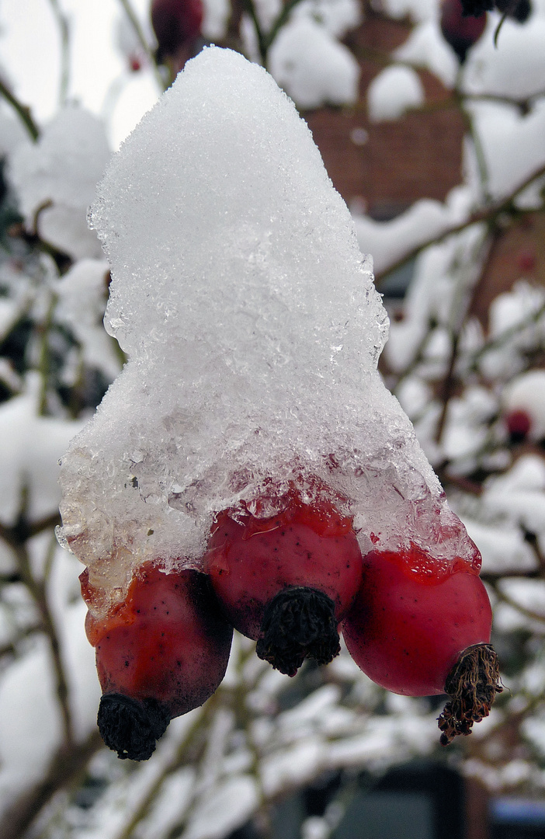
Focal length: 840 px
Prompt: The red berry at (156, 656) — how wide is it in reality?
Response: 0.6 inches.

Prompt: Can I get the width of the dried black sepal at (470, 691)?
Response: 0.2 inches.

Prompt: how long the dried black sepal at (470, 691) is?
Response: 0.4 inches.

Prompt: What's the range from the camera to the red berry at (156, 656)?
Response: 3.3 inches.

